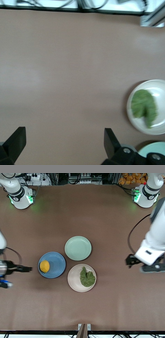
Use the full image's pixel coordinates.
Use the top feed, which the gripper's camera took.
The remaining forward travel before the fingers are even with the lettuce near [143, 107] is 0.31 m.
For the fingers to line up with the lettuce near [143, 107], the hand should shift 0.26 m to the right.
